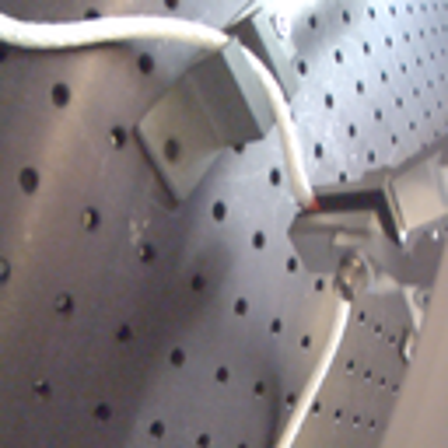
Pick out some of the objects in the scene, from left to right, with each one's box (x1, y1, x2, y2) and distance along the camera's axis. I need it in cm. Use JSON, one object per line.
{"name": "white rope", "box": [0, 14, 315, 206], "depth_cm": 9.8}
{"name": "gray metal bracket", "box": [136, 38, 273, 200], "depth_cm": 13.4}

